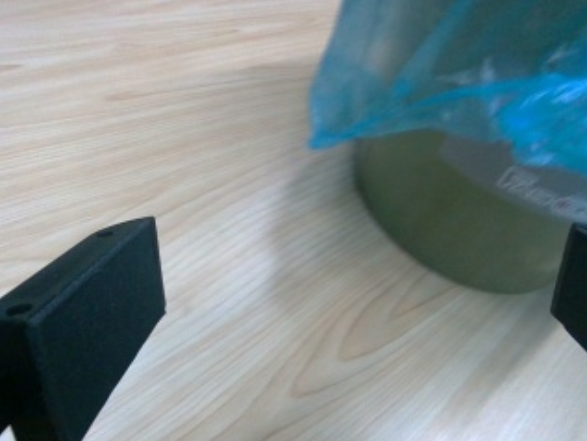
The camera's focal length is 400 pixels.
pixel column 502, row 395 depth value (cm): 19.0
pixel column 104, row 138 depth value (cm): 25.0
pixel column 441, row 202 depth value (cm): 19.8
pixel column 15, row 267 depth value (cm): 18.8
pixel column 119, row 182 depth value (cm): 23.0
pixel column 302, row 221 depth value (cm): 23.7
true distance pixel column 104, row 138 to pixel column 571, row 288 (cm): 25.0
